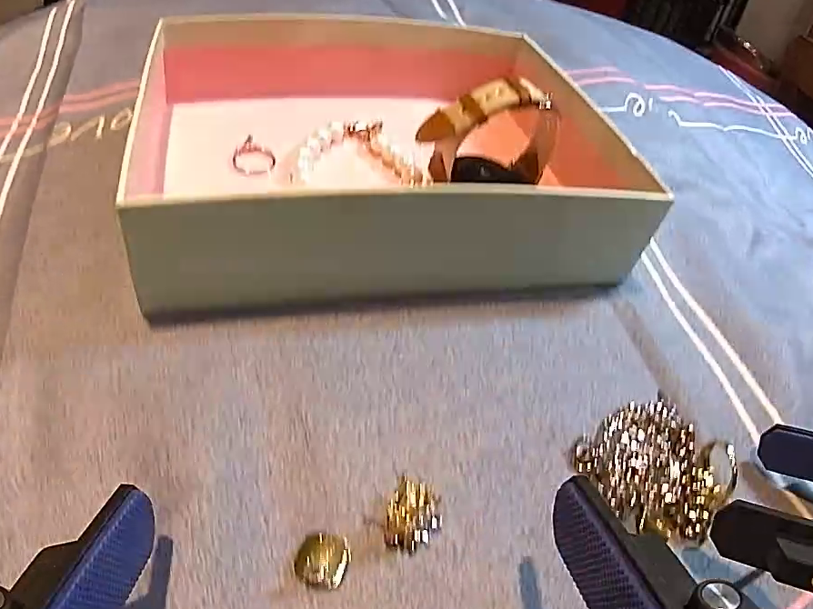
Which 3D move takes the gold earring @ column 412, row 514 to the small gold locket @ column 321, row 559, stated as camera left/right, up/down and forward/back distances? (in meters) Use signs: + is right and down and forward. (-0.024, +0.010, -0.008)
Would the small gold locket turn out too wide for fingers spreading to 0.03 meters? Write 1 for yes and 0 for no. 0
Compared to the gold earring, is the pale box @ column 392, row 248 down or up on screen? up
